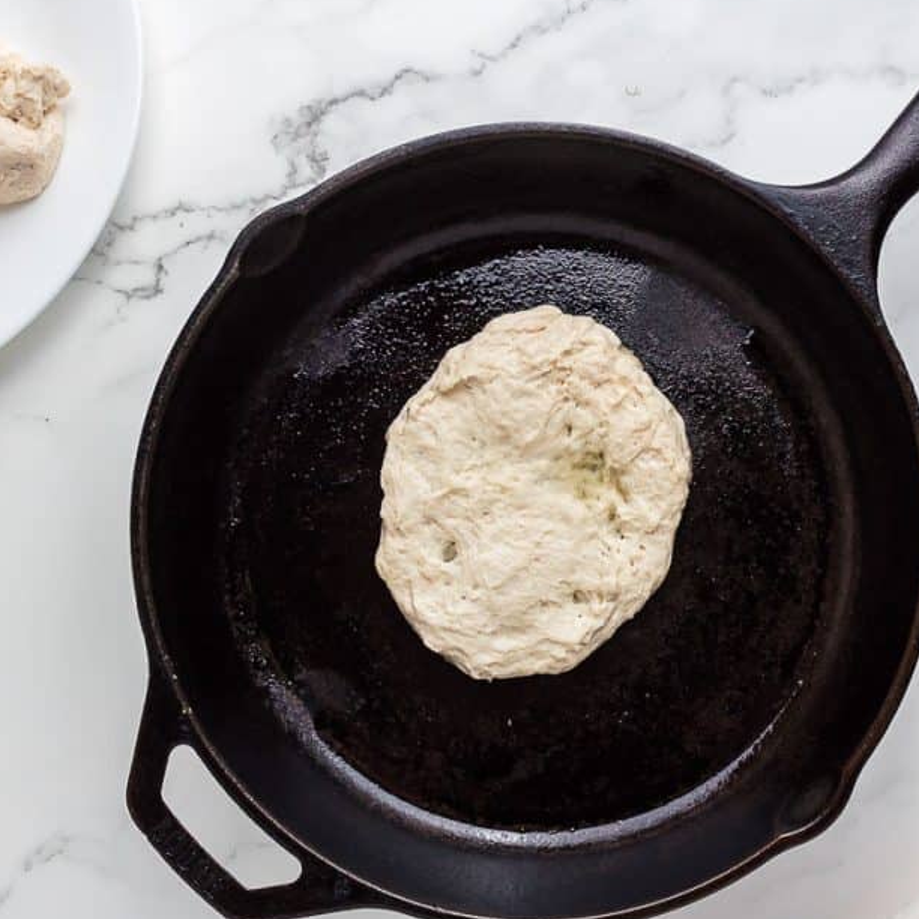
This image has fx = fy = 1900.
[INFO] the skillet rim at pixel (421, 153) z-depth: 69.9cm
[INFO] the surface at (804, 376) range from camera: 76.8cm
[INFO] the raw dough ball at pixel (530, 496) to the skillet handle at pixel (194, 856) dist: 18.0cm
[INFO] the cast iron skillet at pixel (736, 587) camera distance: 75.5cm
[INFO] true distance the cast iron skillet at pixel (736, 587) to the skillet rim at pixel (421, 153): 21.0cm
